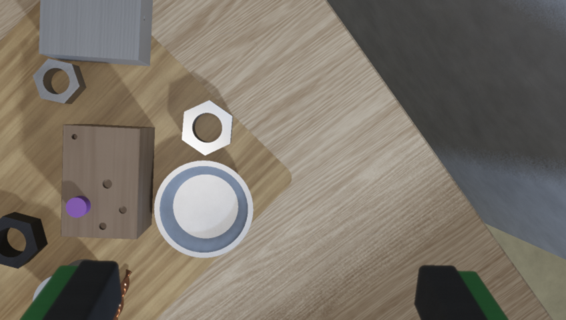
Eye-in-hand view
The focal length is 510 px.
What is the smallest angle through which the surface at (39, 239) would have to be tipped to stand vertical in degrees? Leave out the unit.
0
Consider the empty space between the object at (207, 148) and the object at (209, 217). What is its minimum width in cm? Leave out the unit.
0.5
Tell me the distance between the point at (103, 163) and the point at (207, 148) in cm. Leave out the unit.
8.1
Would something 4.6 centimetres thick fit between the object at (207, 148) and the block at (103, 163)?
Nope.
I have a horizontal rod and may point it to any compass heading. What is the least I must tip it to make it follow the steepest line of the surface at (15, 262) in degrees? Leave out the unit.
0
